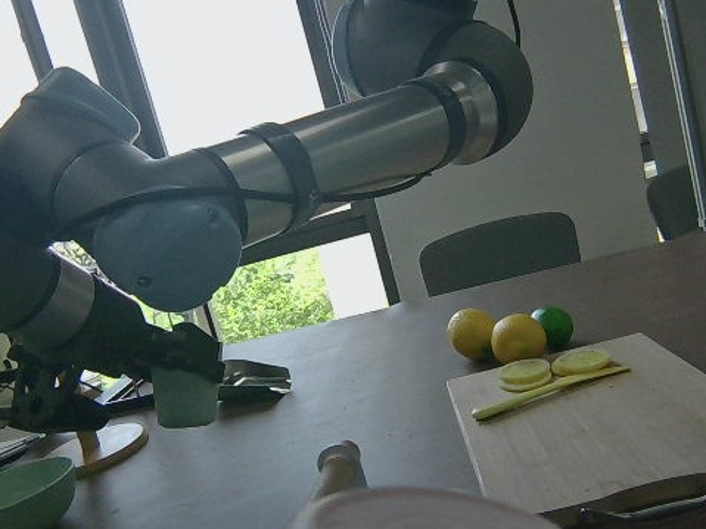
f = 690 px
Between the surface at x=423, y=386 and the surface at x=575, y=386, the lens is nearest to the surface at x=575, y=386.
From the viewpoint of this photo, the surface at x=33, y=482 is 31.5 inches away.
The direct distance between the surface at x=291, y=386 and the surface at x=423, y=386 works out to 9.4 inches.
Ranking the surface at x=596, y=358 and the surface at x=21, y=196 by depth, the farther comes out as the surface at x=596, y=358.
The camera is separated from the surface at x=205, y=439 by 35.3 inches.
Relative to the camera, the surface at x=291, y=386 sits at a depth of 40.1 inches.
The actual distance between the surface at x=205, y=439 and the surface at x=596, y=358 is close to 19.7 inches.
